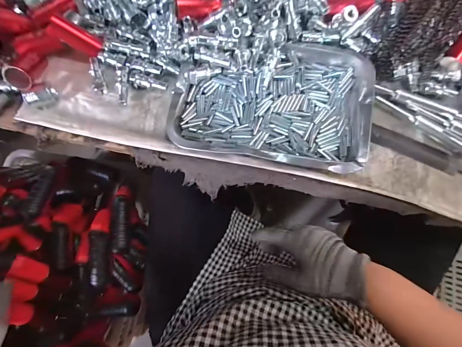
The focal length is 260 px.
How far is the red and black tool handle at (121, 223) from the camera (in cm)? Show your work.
Endpoints: (121, 185), (118, 253)
Physical size ≈ 13.0 cm
Apparent size = sqrt((121 - 118)^2 + (253 - 185)^2) = 68 px
Depth = focal length * physical size / apparent size = 260 * 13.0 / 68 = 49.7 cm
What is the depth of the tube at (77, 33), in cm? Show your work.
Endpoints: (49, 20), (102, 49)
Physical size ≈ 8.1 cm
Apparent size = sqrt((102 - 49)^2 + (49 - 20)^2) = 60 px
Depth = focal length * physical size / apparent size = 260 * 8.1 / 60 = 35.1 cm
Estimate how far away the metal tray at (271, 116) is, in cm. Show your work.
Endpoints: (176, 85), (372, 115)
Physical size ≈ 27.0 cm
Apparent size = sqrt((372 - 176)^2 + (115 - 85)^2) = 198 px
Depth = focal length * physical size / apparent size = 260 * 27.0 / 198 = 35.5 cm
